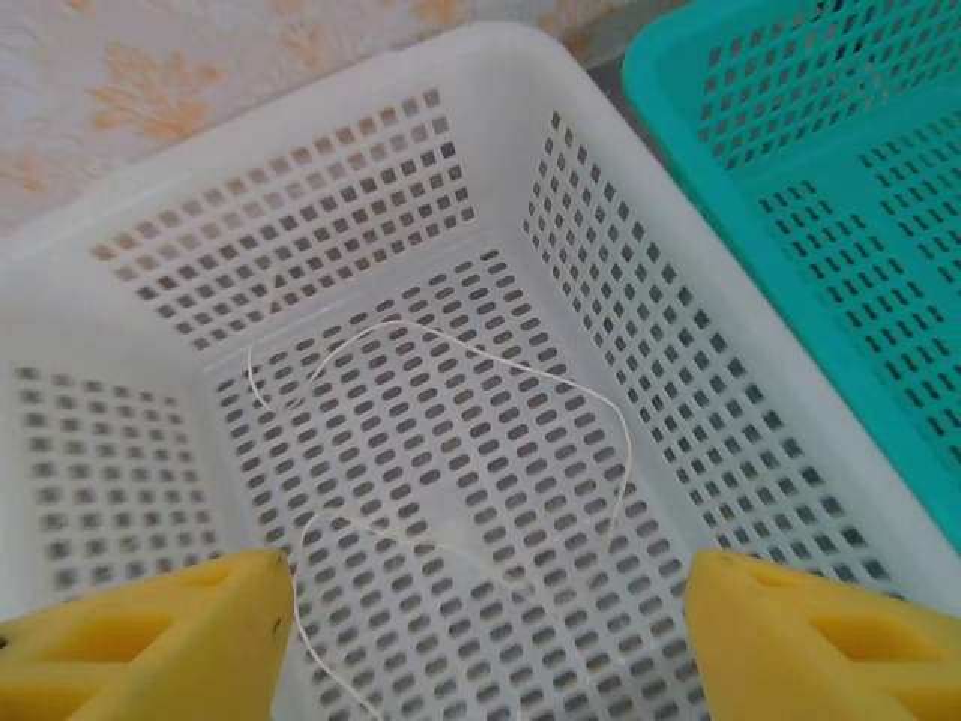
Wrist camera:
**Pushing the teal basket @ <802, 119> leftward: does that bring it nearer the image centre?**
yes

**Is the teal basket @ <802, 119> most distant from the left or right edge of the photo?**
left

